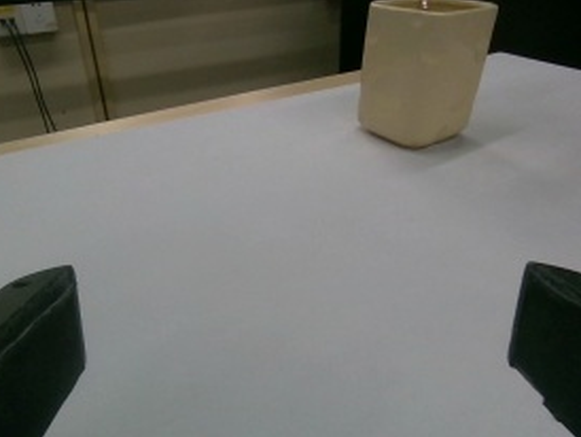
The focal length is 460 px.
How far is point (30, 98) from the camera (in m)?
1.325
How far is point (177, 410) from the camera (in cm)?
19.0
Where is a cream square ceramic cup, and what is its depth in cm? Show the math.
Position in the image: (427, 45)
Edge pixels: (364, 63), (480, 79)
Size in pixels = √((480 − 364)² + (79 − 63)²) = 117 px
Real size ≈ 9.5 cm
Depth = focal length × real size / size in pixels = 460 × 9.5 / 117 = 37.4 cm
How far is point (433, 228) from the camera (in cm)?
29.7
